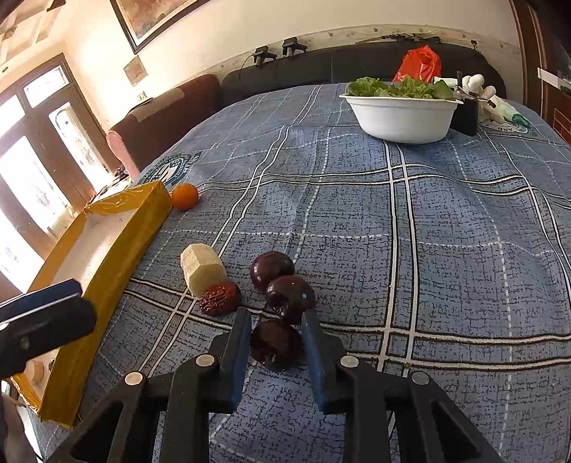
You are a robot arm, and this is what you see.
Find which of the point at [164, 393] and the point at [335, 176] lies farther from the camera. Format: JSON

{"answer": "point at [335, 176]"}

The point at [253, 207] is how far from the camera in inches? Format: JSON

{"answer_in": 9.2}

The point at [269, 290] and the point at [298, 217]: which is further from the camera? Format: JSON

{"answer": "point at [298, 217]"}

I need the actual distance from the point at [269, 290] to the point at [227, 98], not the on-screen one. Use inches. Format: JSON

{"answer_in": 67.2}

Work out how far the point at [297, 397] is from the camera's viewpoint. Use inches. Format: JSON

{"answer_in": 4.0}

Depth estimate for the point at [227, 98], please. Use inches. Format: JSON

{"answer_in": 57.8}

What's the straight distance from the point at [164, 393] over to the point at [298, 217] in inches? Format: JSON

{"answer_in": 6.4}

